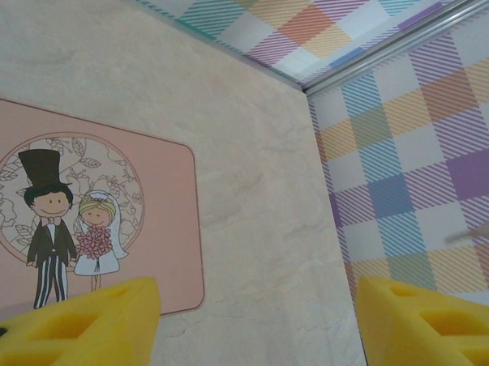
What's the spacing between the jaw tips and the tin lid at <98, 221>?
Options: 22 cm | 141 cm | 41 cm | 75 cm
22 cm
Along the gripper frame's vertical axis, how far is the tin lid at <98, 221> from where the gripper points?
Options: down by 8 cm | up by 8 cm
down by 8 cm
